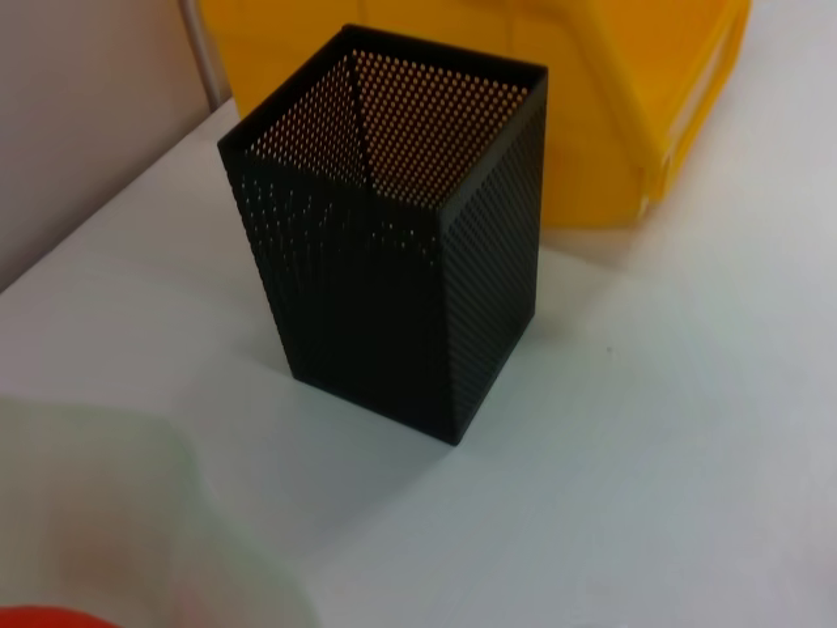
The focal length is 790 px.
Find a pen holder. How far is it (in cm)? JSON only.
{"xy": [394, 289], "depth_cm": 23.0}
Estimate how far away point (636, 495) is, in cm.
26.1
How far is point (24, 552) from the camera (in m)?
0.26
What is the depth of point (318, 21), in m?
0.32
